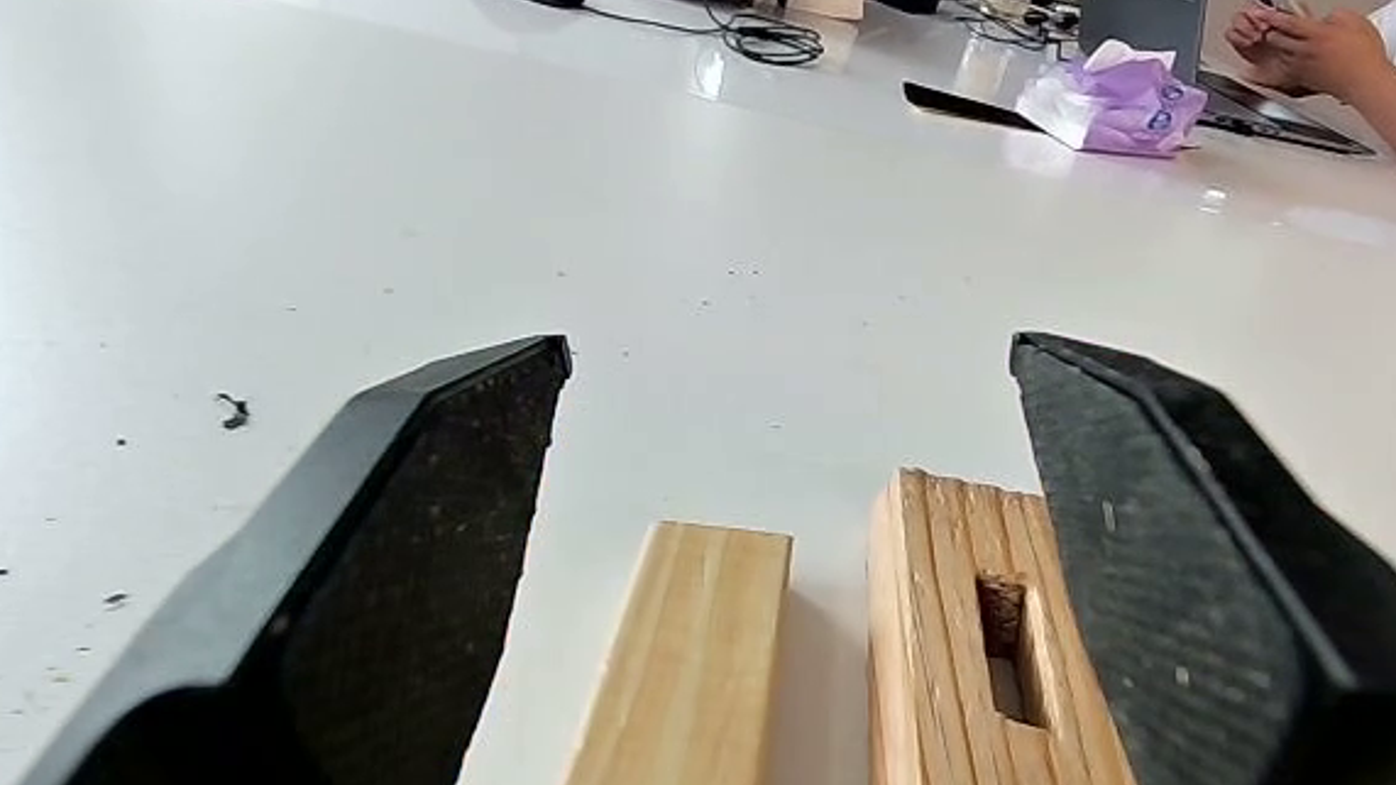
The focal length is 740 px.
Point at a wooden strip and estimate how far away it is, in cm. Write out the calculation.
Location: (673, 756)
Opposite edges: (602, 681), (769, 701)
Size in the image = sqrt((769 - 602)^2 + (701 - 681)^2) = 168 px
True size: about 3.0 cm
Distance from the camera = focal length * true size / size in the image = 740 * 3.0 / 168 = 13.2 cm
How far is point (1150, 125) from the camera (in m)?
0.589
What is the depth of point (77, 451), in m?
0.166
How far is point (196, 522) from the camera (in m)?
0.158
